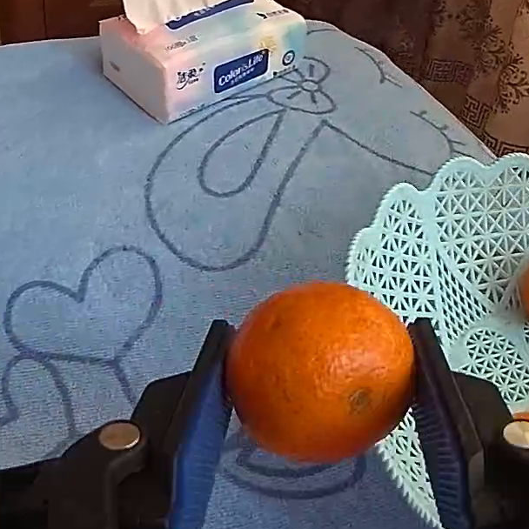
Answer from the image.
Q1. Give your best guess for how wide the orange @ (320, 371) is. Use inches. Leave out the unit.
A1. 1.4

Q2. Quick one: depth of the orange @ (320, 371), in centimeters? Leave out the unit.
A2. 9.3

